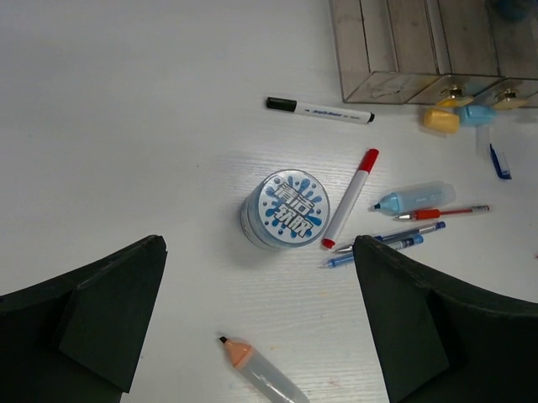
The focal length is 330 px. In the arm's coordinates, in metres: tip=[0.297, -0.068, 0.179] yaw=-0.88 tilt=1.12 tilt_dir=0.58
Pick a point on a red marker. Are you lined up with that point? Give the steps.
Red marker: pixel (350, 197)
Spot straight below the gripper: (224, 262)
Offset right in the image ≈ 0.130 m
Offset up in the image ≈ 0.068 m
Image right, in the arm's axes = (cos(yaw), sin(yaw)) = (cos(-0.88), sin(-0.88)) = (0.637, -0.771)
Image up, in the arm's axes = (-sin(yaw), cos(yaw)) = (0.771, 0.637)
Move = offset right · image right + offset up · image up = 0.130 · (0.637, -0.771) + 0.068 · (0.771, 0.637) = (0.135, -0.057) m
Goal = tip + move = (0.297, -0.068) + (0.135, -0.057) = (0.432, -0.125) m
Length of the move = √(0.135² + (-0.057)²) = 0.147 m
Lined up (within 0.02 m)? 0.147 ≥ 0.02, so no
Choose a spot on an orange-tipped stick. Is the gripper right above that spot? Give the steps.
Orange-tipped stick: pixel (261, 374)
Spot straight below the gripper: (224, 262)
Offset right in the image ≈ 0.037 m
Offset up in the image ≈ -0.100 m
Image right, in the arm's axes = (cos(yaw), sin(yaw)) = (cos(-0.88), sin(-0.88)) = (0.637, -0.771)
Image up, in the arm's axes = (-sin(yaw), cos(yaw)) = (0.771, 0.637)
Move = offset right · image right + offset up · image up = 0.037 · (0.637, -0.771) + (-0.100) · (0.771, 0.637) = (-0.054, -0.092) m
Goal = tip + move = (0.297, -0.068) + (-0.054, -0.092) = (0.243, -0.160) m
Length of the move = √((-0.054)² + (-0.092)²) = 0.107 m
Lined up (within 0.02 m)? 0.107 ≥ 0.02, so no
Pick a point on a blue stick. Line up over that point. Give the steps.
Blue stick: pixel (416, 199)
Spot straight below the gripper: (224, 262)
Offset right in the image ≈ 0.204 m
Offset up in the image ≈ 0.068 m
Image right, in the arm's axes = (cos(yaw), sin(yaw)) = (cos(-0.88), sin(-0.88)) = (0.637, -0.771)
Image up, in the arm's axes = (-sin(yaw), cos(yaw)) = (0.771, 0.637)
Move = offset right · image right + offset up · image up = 0.204 · (0.637, -0.771) + 0.068 · (0.771, 0.637) = (0.182, -0.114) m
Goal = tip + move = (0.297, -0.068) + (0.182, -0.114) = (0.479, -0.182) m
Length of the move = √(0.182² + (-0.114)²) = 0.215 m
Lined up already (within 0.02 m)? 0.215 ≥ 0.02, so no
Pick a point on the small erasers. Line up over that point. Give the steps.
Small erasers: pixel (441, 119)
Spot straight below the gripper: (224, 262)
Offset right in the image ≈ 0.242 m
Offset up in the image ≈ 0.162 m
Image right, in the arm's axes = (cos(yaw), sin(yaw)) = (cos(-0.88), sin(-0.88)) = (0.637, -0.771)
Image up, in the arm's axes = (-sin(yaw), cos(yaw)) = (0.771, 0.637)
Move = offset right · image right + offset up · image up = 0.242 · (0.637, -0.771) + 0.162 · (0.771, 0.637) = (0.279, -0.083) m
Goal = tip + move = (0.297, -0.068) + (0.279, -0.083) = (0.576, -0.151) m
Length of the move = √(0.279² + (-0.083)²) = 0.291 m
Lined up already (within 0.02 m)? 0.291 ≥ 0.02, so no
